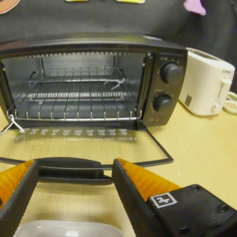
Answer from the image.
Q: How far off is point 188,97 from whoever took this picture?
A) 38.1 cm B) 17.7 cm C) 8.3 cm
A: A) 38.1 cm
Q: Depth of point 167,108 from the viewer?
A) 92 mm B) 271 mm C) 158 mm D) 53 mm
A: B) 271 mm
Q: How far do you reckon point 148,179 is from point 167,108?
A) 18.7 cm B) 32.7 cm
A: A) 18.7 cm
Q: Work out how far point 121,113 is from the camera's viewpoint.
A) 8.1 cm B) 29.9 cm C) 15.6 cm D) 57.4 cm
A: B) 29.9 cm
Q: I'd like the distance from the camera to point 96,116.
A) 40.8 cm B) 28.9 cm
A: B) 28.9 cm
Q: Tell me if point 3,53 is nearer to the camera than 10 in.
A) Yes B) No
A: A) Yes
